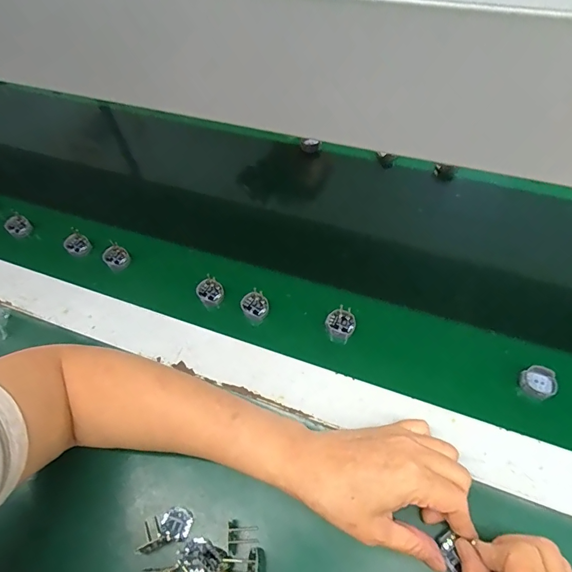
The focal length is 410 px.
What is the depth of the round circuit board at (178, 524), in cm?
31.9
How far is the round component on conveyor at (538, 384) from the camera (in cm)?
36.6
